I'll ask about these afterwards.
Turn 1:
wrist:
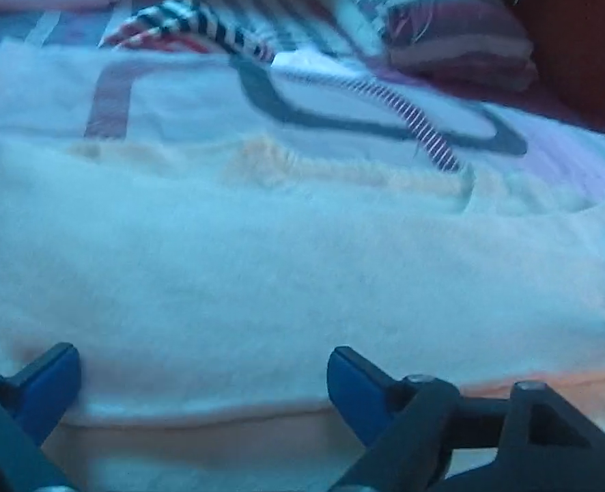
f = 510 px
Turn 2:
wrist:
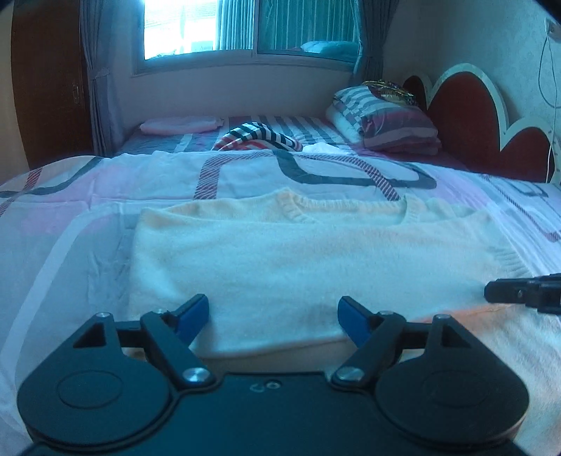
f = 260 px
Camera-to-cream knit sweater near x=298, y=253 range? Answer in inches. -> Depth: 8.0 inches.
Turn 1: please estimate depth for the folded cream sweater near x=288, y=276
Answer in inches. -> 8.3 inches.
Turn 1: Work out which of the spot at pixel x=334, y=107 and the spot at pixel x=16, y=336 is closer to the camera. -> That's the spot at pixel x=16, y=336.
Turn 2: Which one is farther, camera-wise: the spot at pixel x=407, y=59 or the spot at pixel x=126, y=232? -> The spot at pixel x=407, y=59.
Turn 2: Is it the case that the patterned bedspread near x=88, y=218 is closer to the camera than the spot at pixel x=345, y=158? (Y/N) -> Y
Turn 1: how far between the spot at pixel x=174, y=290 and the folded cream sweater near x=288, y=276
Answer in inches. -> Around 1.9 inches, point to point.
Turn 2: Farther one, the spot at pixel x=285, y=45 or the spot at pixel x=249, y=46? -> The spot at pixel x=285, y=45, it's more distant.
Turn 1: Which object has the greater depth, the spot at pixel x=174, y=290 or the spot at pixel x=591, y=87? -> The spot at pixel x=591, y=87, I'd say.
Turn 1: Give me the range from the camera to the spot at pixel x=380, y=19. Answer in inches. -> 52.6 inches, roughly.
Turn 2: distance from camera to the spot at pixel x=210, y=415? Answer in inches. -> It's about 1.8 inches away.
